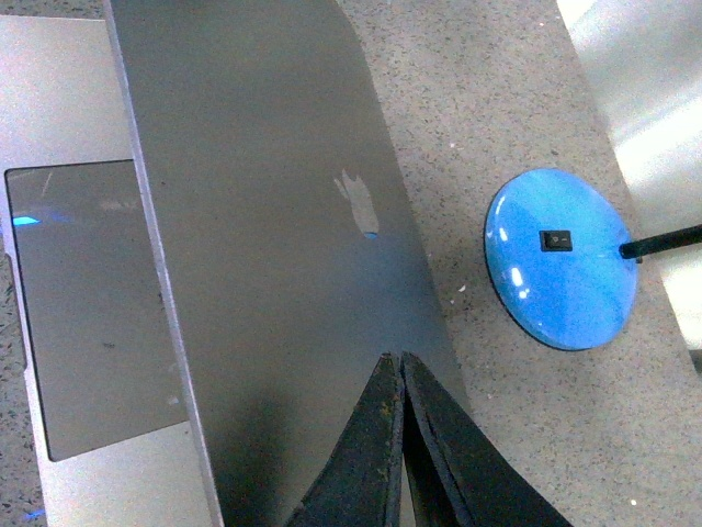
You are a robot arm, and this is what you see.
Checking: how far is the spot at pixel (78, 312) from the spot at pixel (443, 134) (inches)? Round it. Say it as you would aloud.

Ten inches

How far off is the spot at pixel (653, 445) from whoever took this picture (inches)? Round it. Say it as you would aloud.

Thirteen inches

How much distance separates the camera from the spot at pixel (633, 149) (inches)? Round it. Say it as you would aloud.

Fifteen inches

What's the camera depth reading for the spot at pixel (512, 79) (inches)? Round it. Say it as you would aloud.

Fourteen inches

